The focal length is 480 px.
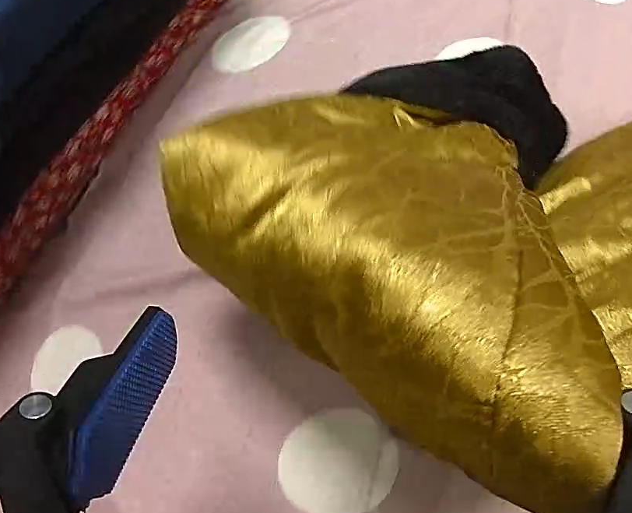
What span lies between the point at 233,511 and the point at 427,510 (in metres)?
0.107

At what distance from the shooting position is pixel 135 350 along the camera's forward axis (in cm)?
9.8

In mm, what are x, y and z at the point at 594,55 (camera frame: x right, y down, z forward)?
(216, -148, 299)

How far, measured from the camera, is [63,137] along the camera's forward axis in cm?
28.8

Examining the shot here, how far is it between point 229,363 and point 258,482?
74 millimetres

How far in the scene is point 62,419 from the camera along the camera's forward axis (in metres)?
0.078

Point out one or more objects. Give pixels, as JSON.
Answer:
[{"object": "gold jacket", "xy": [417, 244]}]

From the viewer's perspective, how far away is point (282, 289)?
0.530ft

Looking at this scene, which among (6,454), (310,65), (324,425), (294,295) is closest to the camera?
(6,454)

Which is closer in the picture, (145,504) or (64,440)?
(64,440)

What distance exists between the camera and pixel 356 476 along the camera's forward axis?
0.241m

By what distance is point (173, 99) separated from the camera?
1.182 ft

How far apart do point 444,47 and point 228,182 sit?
245mm

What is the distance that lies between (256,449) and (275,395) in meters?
0.034

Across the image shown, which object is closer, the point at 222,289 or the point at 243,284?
the point at 243,284

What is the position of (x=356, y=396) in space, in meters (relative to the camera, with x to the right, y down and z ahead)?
(0.022, 0.079, 0.258)

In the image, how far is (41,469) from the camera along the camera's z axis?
2.54 inches

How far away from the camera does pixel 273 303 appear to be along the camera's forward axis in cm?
16.9
